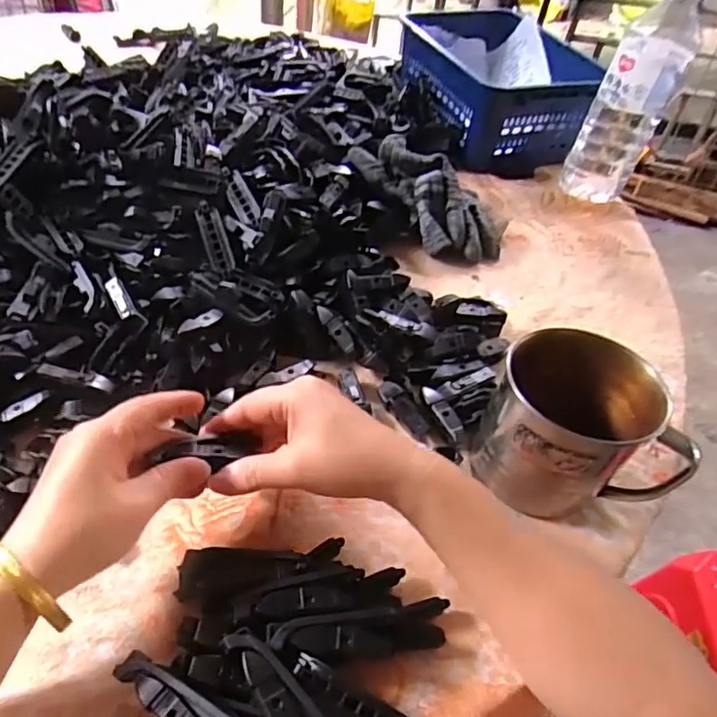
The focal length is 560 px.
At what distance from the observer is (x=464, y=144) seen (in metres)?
0.659

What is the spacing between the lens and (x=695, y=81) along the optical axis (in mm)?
1553

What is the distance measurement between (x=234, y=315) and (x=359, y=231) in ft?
0.473

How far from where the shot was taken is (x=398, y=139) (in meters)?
0.567

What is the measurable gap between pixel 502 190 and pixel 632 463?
1.116 ft

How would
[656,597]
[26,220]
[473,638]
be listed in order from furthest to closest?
1. [656,597]
2. [26,220]
3. [473,638]

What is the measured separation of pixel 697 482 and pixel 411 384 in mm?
991

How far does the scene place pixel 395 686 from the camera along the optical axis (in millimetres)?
289

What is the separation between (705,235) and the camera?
5.095 ft

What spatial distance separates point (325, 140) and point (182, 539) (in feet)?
1.394

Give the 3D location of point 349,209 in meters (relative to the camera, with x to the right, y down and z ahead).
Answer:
(-0.012, -0.137, 0.542)

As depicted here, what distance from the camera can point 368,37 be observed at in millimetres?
1687

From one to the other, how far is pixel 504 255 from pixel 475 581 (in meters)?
0.353

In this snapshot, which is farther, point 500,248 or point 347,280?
point 500,248

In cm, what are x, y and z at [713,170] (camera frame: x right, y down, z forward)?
(87.7, -45.9, 156.3)

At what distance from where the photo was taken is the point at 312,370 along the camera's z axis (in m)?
0.437

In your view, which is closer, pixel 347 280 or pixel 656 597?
pixel 347 280

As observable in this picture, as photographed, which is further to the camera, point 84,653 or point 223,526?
point 223,526

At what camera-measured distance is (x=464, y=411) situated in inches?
16.40

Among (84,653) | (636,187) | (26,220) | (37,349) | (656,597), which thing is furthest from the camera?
(636,187)

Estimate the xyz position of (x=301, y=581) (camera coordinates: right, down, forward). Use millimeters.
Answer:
(-32, 122, 291)

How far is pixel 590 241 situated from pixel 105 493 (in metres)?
0.525

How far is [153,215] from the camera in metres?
0.457
